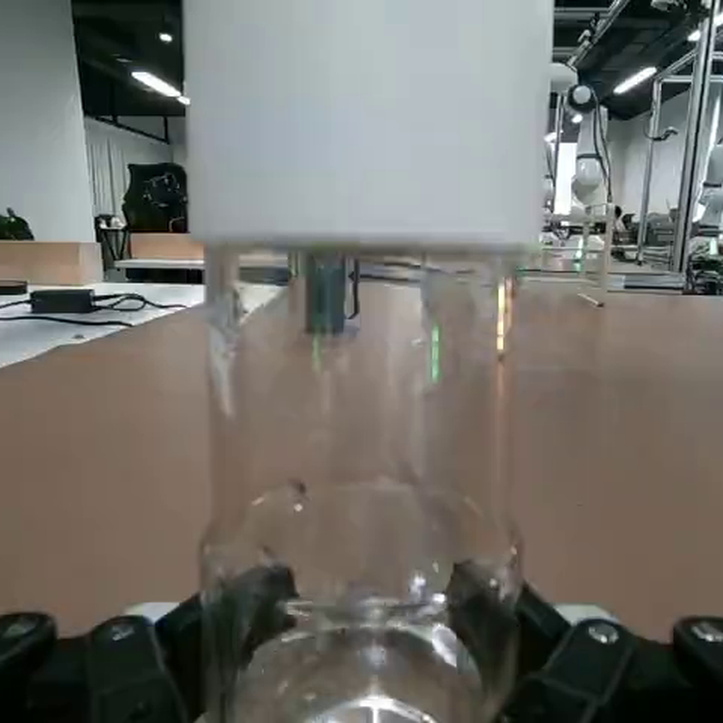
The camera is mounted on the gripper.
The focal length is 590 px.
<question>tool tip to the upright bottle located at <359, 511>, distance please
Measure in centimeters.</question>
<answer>The upright bottle located at <359, 511> sits 7.2 centimeters from the gripper's fingertips.</answer>
